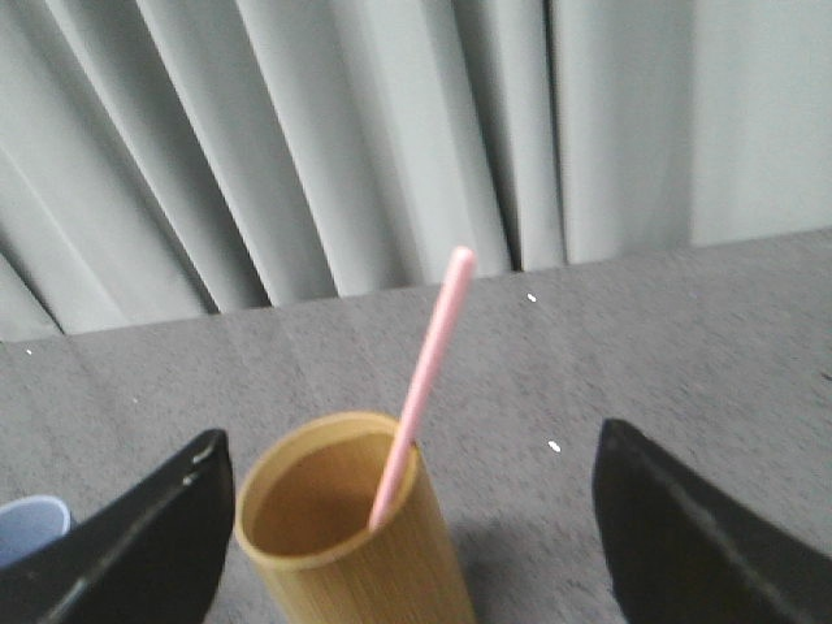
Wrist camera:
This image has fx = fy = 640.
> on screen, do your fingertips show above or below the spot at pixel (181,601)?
Above.
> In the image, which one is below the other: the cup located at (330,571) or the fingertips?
The cup located at (330,571).
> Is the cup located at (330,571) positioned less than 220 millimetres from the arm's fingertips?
Yes.
